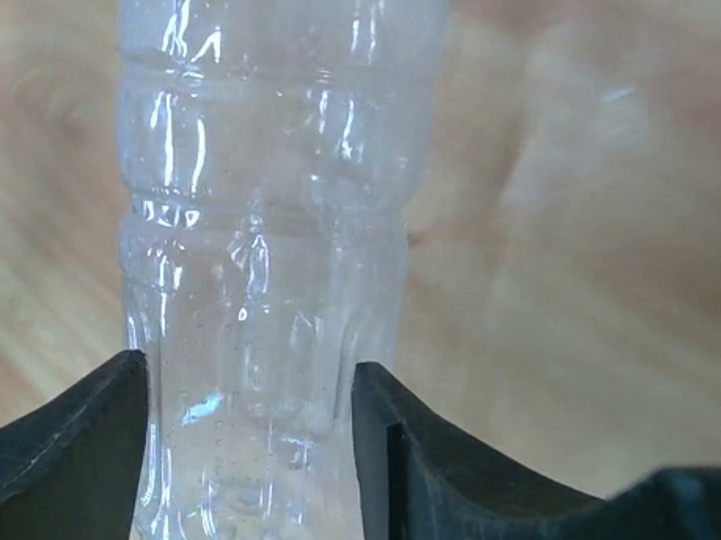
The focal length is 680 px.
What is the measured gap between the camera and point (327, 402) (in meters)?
0.140

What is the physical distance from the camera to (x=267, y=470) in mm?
140

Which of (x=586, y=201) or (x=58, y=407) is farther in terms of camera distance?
(x=586, y=201)

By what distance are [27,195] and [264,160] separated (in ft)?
0.585

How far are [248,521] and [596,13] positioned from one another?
126 mm

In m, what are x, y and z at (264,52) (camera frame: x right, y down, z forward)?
(-0.018, -0.039, 0.122)

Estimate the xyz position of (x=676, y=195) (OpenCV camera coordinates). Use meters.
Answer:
(0.060, -0.014, 0.139)

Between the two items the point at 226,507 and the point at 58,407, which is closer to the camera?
the point at 58,407

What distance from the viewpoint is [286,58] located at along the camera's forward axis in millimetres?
123

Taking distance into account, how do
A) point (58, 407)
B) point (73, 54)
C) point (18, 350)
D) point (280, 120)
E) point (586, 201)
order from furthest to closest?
point (18, 350)
point (73, 54)
point (586, 201)
point (280, 120)
point (58, 407)

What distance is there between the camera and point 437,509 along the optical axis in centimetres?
6.9

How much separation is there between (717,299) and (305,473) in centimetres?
8.8

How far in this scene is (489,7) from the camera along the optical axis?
150 mm

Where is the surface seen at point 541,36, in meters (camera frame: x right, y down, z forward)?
(0.037, -0.048, 0.146)

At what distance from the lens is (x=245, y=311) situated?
0.436ft

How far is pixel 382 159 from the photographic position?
0.440 feet

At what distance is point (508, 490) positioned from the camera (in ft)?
0.247

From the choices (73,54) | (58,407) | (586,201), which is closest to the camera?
(58,407)

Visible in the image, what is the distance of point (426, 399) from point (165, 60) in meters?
0.105

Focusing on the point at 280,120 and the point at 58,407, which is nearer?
the point at 58,407

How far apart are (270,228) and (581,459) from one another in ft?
0.293

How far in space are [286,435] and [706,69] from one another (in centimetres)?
10.6

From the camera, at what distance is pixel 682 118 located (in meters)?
0.136
